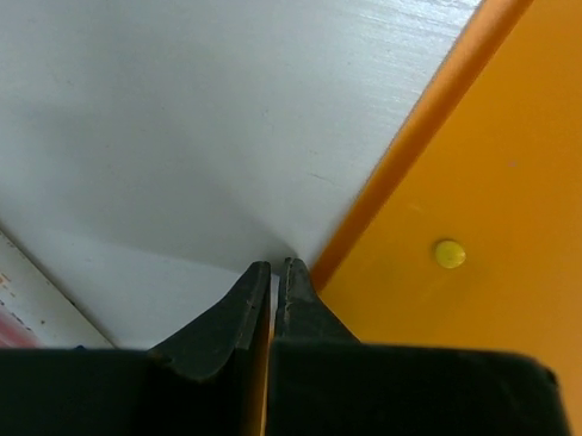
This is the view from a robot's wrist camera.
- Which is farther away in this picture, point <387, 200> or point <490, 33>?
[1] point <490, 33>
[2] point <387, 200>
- 2
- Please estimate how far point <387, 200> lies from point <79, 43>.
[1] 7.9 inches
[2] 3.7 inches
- 2
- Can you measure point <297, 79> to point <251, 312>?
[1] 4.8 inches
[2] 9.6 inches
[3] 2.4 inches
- 3
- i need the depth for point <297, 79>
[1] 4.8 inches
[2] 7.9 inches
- 1
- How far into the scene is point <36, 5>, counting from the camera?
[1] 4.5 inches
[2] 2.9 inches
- 1
